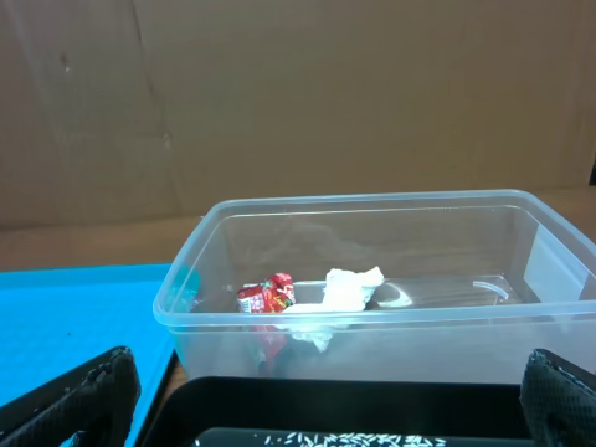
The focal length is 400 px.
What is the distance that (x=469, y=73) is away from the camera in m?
0.53

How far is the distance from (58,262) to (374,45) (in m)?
0.49

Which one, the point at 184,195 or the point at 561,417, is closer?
the point at 561,417

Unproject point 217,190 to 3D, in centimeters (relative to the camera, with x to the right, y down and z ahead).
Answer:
(-11.7, -4.9, 60.7)

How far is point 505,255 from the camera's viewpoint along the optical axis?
39.7cm

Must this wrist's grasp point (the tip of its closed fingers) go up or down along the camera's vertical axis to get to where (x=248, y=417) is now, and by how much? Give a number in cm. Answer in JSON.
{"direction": "down", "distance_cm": 9.4}

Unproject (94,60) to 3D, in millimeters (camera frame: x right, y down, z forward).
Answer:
(-256, -207, 527)

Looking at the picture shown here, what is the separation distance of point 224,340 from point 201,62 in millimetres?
394

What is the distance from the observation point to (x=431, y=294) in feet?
1.28

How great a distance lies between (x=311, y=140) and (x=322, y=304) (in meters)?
0.28

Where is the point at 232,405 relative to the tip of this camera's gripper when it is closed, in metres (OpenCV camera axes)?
(-0.049, 0.085, 0.174)

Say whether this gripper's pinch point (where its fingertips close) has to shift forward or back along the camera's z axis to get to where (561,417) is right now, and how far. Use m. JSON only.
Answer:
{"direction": "back", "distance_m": 0.018}

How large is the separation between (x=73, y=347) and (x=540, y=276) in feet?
1.38

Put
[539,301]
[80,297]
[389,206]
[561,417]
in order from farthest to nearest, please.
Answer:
[80,297]
[389,206]
[539,301]
[561,417]

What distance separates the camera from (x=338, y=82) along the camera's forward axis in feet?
1.75

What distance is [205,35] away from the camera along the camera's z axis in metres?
0.51

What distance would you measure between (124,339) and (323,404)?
0.21 meters

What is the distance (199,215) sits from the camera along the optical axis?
24.55 inches

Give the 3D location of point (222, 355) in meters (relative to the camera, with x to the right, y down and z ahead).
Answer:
(-0.049, 0.088, 0.271)

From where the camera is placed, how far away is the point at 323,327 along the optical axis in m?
0.25

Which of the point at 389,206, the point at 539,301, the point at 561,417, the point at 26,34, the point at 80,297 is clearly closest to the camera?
the point at 561,417

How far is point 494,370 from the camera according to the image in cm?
25.6

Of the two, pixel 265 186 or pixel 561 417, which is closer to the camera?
pixel 561 417

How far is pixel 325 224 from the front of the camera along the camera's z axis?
40.9 cm

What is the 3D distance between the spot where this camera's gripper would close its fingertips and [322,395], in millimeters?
176

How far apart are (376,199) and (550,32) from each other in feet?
1.17

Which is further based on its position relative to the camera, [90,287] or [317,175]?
[317,175]
